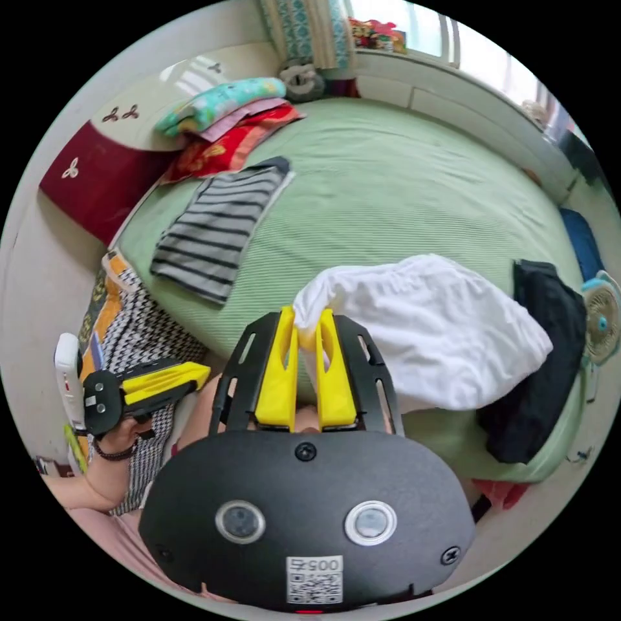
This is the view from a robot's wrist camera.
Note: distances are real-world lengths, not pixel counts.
Checking: how far is point (x=189, y=237) from point (x=358, y=228)? No need to be exact.
Answer:
approximately 0.36 m
Checking: how far is point (x=356, y=403) from point (x=361, y=188)? No need to be exact.
Answer:
approximately 0.45 m
Checking: how far is point (x=337, y=169) from point (x=169, y=280)? No need to be exact.
Answer:
approximately 0.51 m
